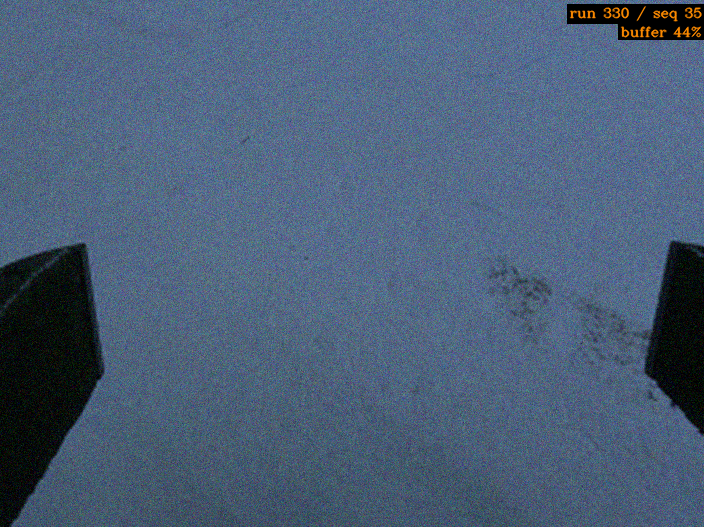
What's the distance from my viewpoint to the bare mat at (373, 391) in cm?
15.1
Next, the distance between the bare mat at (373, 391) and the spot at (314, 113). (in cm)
11.5
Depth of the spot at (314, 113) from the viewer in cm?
22.0
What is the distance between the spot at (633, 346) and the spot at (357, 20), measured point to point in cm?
18.2
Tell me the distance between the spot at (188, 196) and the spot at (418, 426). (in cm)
10.5
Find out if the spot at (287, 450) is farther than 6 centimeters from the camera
Yes.
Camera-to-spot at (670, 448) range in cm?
14.4
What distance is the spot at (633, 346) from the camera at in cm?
16.1
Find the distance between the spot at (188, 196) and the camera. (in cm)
19.2
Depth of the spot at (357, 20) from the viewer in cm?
26.1
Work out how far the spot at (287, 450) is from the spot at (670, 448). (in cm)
9.1
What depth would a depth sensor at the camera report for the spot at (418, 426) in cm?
14.5
